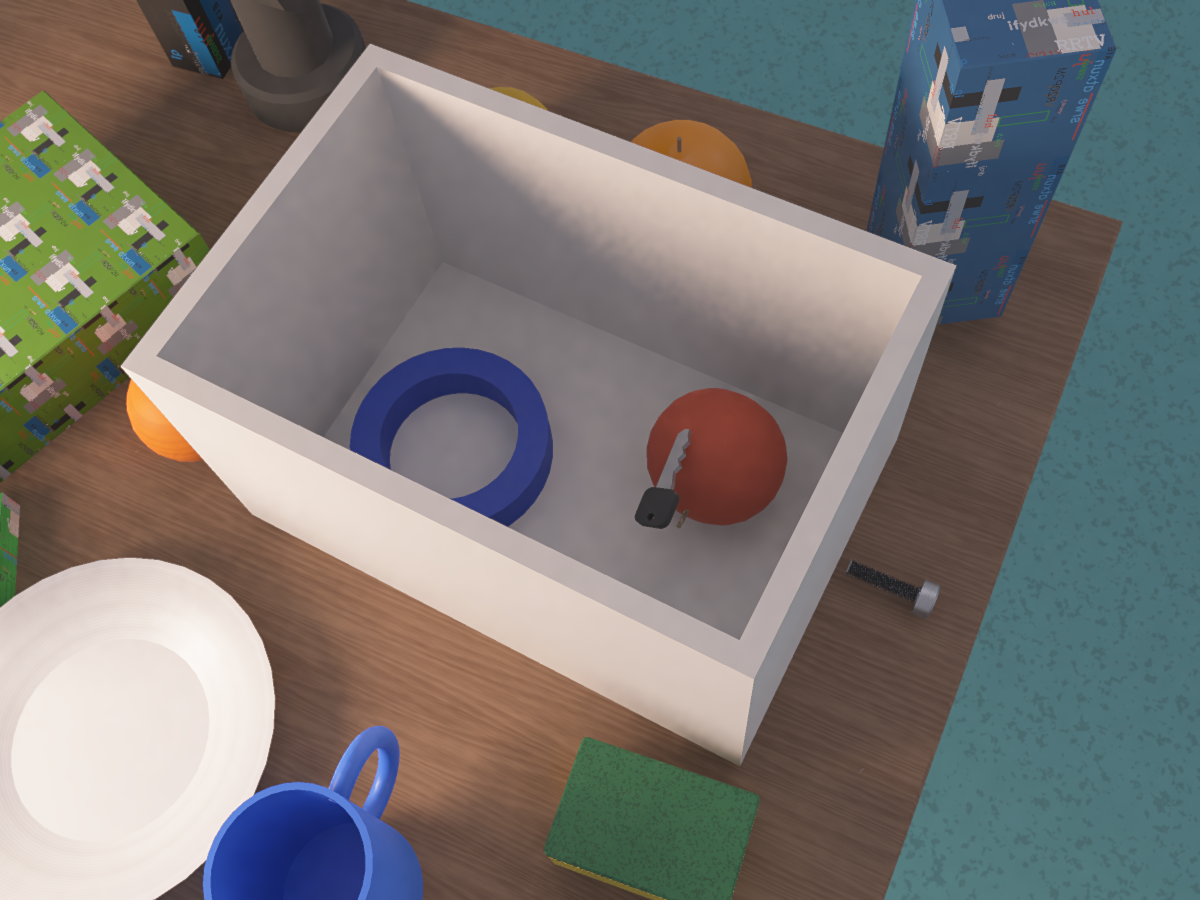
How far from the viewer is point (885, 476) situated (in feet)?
2.153

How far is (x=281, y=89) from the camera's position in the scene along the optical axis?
0.760 meters

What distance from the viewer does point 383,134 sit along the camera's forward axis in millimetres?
614

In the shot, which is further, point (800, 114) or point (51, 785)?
point (800, 114)

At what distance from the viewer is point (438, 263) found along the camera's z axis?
72.9 cm

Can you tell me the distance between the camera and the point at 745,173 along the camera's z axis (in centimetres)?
68.1

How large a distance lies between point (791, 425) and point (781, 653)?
179 mm

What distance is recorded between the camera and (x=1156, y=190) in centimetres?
179.7

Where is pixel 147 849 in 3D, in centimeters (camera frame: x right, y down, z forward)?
(-22.2, 19.6, 59.1)

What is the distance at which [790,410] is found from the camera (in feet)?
2.211

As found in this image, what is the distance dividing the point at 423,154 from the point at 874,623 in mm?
339

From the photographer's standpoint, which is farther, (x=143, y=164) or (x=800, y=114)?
(x=800, y=114)

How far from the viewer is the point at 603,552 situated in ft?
2.121

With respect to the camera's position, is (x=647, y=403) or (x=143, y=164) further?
(x=143, y=164)

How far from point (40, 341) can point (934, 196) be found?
1.568 ft

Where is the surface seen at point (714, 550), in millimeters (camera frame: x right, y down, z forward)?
(61, 53, 642)

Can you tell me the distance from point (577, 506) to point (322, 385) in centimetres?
15.5

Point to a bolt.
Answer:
(912, 593)
